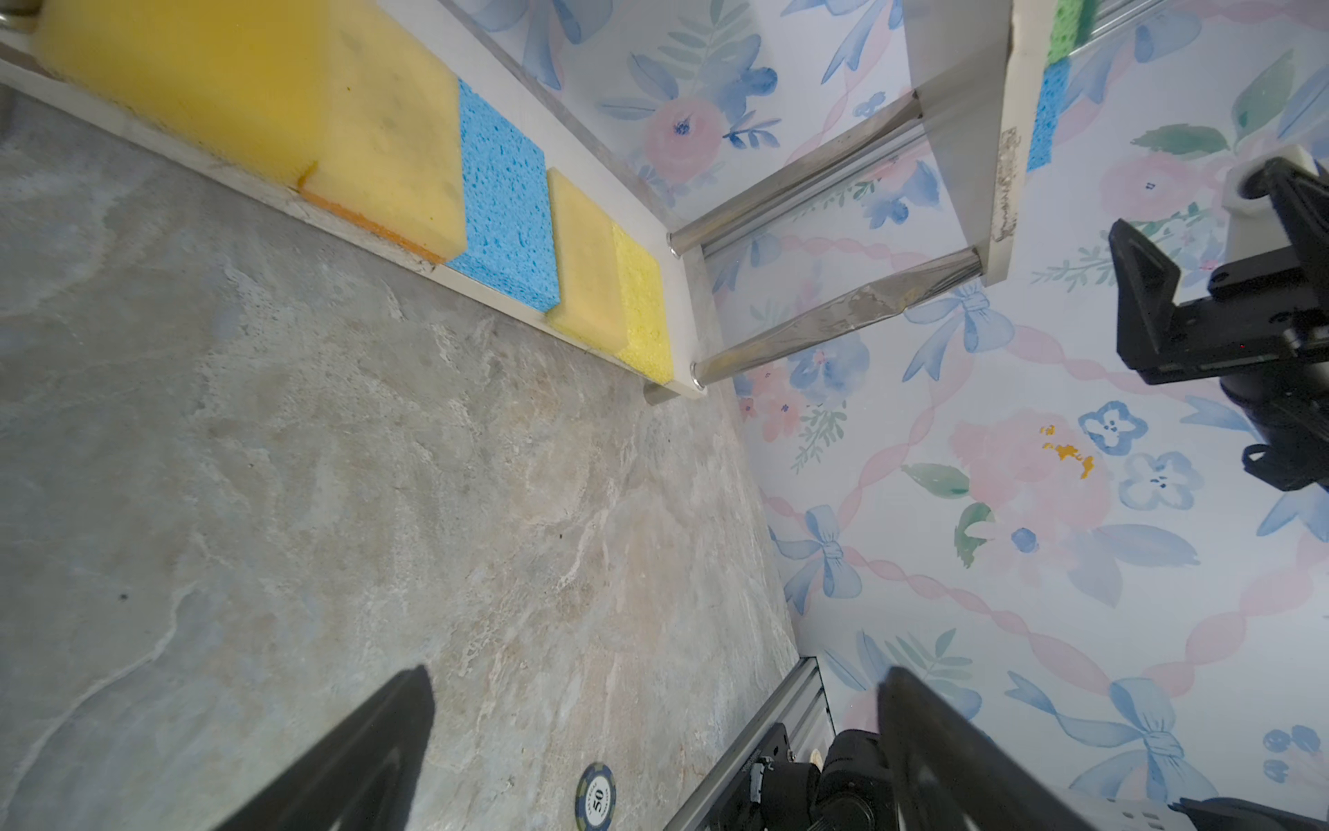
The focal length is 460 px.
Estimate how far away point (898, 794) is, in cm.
8.7
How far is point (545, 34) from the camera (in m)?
0.52
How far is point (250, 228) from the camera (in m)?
0.24
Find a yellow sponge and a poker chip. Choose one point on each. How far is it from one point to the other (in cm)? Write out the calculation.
Yellow sponge: pixel (588, 313), depth ≈ 33.1 cm
Poker chip: pixel (597, 794), depth ≈ 32.7 cm
Difference across the image ≈ 31.7 cm
Depth difference = 33.1 - 32.7 = 0.4 cm
Total distance = √(difference across the image² + depth difference²) = √(31.7² + 0.4²) = 31.7 cm
